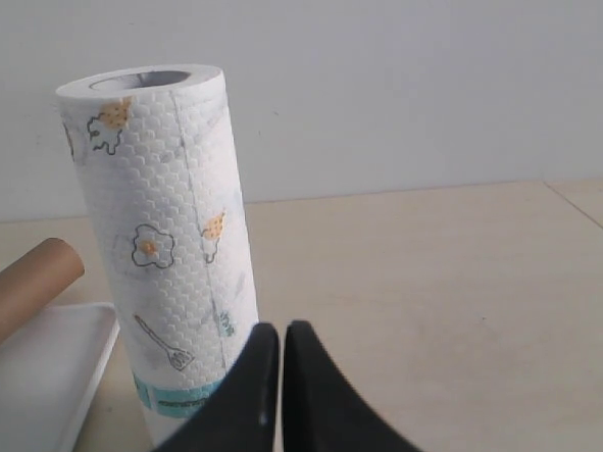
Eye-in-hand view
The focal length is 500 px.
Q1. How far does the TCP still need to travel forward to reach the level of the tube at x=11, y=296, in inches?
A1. Around 11.9 in

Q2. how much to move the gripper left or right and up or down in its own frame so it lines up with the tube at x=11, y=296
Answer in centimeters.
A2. 23.9 cm left, 14.7 cm down

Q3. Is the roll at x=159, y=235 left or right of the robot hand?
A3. Left

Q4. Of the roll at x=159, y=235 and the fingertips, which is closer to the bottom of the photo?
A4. The fingertips

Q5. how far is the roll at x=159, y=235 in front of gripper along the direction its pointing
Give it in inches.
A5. Around 4.9 in

